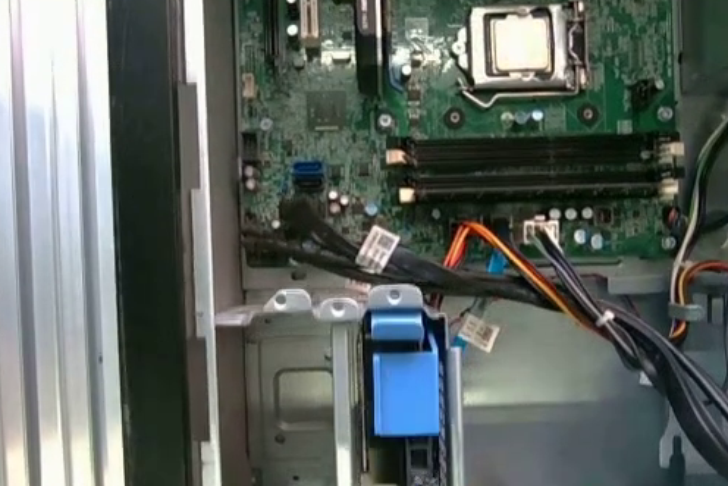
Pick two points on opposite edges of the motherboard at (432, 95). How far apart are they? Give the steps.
Real span ≈ 24.8 cm
Edges: (239, 95), (675, 95)
Span in pixels = 675 − 239 = 436 px
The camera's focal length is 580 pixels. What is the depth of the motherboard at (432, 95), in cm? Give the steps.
Depth = focal length × real span ÷ span in pixels = 580 × 24.8 ÷ 436 = 33.0 cm
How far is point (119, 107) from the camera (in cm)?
16.9
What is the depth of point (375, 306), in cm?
18.7
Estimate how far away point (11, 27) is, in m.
0.345
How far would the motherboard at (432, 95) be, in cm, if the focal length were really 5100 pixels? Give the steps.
Depth = focal length × real span ÷ span in pixels = 5100 × 24.8 ÷ 436 = 290.1 cm
